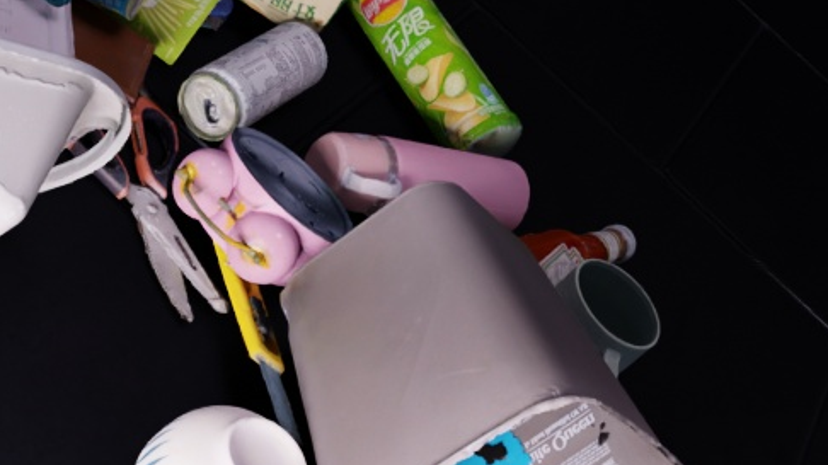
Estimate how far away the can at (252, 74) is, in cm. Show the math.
Edge pixels: (181, 120), (322, 41)
True size across the line of sight ≈ 12.9 cm
Apparent size = √((322 − 181)² + (120 − 41)²) = 162 px
Focal length ≈ 1560 px
Distance from the camera = focal length × true size ÷ apparent size = 1560 × 12.9 ÷ 162 = 124.2 cm
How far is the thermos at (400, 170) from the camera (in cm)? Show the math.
Edge pixels: (305, 160), (529, 183)
True size across the line of sight ≈ 18.3 cm
Apparent size = √((529 − 305)² + (183 − 160)²) = 225 px
Distance from the camera = focal length × true size ÷ apparent size = 1560 × 18.3 ÷ 225 = 126.9 cm
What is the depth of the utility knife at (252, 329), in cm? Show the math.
Edge pixels: (223, 248), (283, 427)
True size across the line of sight ≈ 13.0 cm
Apparent size = √((283 − 223)² + (427 − 248)²) = 189 px
Distance from the camera = focal length × true size ÷ apparent size = 1560 × 13.0 ÷ 189 = 107.3 cm
